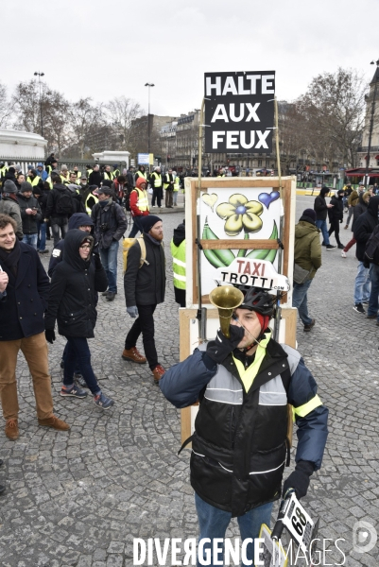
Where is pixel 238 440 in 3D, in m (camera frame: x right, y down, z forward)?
(0.23, 0.74, 2.22)

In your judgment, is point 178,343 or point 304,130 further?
point 304,130

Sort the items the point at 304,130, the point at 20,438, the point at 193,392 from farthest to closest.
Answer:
1. the point at 304,130
2. the point at 20,438
3. the point at 193,392

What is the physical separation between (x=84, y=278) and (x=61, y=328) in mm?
534

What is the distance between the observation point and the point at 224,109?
11.3ft

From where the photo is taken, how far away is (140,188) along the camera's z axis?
1206cm

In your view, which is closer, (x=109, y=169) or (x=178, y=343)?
(x=178, y=343)

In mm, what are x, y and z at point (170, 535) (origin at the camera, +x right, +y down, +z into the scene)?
(-129, 1719, 3234)

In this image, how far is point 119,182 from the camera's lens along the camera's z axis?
1529 cm

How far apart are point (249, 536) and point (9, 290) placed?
2.78 meters

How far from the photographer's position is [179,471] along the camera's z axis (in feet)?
12.8

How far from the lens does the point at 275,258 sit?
354 centimetres

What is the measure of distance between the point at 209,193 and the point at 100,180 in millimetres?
14696

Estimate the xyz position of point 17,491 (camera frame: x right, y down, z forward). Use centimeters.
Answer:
(-132, 160, 363)

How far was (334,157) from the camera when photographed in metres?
67.5

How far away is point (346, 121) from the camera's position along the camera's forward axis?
55188 mm

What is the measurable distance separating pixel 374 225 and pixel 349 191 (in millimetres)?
18267

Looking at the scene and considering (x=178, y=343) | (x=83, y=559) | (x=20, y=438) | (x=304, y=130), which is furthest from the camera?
(x=304, y=130)

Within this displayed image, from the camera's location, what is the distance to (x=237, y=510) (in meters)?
2.29

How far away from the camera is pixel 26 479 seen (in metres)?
3.76

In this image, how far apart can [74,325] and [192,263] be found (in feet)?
5.35

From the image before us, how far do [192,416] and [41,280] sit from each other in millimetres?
1938

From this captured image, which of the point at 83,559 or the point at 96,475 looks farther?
the point at 96,475
